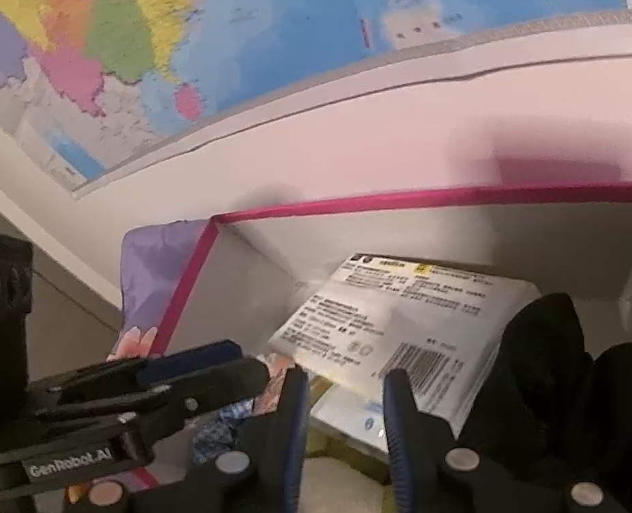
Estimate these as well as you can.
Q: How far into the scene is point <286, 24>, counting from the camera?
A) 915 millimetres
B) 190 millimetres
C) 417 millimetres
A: B)
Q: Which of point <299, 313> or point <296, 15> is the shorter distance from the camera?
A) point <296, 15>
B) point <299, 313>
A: A)
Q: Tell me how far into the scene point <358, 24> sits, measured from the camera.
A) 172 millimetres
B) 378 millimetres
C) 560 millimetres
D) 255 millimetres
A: A)
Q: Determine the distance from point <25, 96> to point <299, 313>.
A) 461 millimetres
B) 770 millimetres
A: A)
